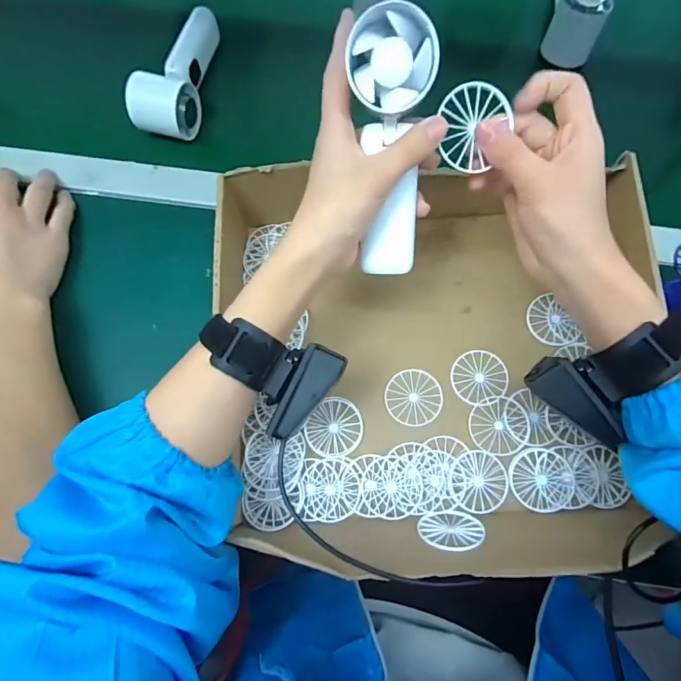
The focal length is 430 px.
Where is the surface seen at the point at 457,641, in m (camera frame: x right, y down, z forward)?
(0.119, 0.308, 0.415)

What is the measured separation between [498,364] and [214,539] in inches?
10.79

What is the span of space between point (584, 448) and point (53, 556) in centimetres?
38.4

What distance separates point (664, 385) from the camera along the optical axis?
252 millimetres

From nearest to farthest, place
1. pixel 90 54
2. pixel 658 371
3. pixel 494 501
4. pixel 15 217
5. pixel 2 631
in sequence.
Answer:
pixel 2 631 → pixel 658 371 → pixel 494 501 → pixel 15 217 → pixel 90 54

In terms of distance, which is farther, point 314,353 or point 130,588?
point 314,353

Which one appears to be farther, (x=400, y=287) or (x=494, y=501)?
(x=400, y=287)

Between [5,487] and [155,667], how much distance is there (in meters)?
0.200

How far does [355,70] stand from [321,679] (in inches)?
16.22

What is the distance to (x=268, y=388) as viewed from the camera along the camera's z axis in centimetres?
28.9

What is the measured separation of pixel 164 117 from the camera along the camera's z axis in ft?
1.480

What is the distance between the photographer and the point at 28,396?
1.137 ft

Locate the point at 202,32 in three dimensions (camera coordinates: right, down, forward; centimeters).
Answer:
(-14.8, -33.1, 48.9)

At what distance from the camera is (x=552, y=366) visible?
0.290 meters

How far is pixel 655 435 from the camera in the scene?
25.0cm

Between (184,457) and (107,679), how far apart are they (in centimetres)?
10.9

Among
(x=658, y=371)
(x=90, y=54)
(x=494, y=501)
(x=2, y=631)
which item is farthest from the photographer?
(x=90, y=54)

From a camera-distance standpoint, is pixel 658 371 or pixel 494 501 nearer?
pixel 658 371

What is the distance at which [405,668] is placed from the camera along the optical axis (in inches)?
14.60

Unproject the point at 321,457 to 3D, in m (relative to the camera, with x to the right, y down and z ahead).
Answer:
(-0.016, 0.103, 0.367)

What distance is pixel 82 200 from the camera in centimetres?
46.4

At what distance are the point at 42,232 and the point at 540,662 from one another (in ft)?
1.915

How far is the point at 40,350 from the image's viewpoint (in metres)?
0.368
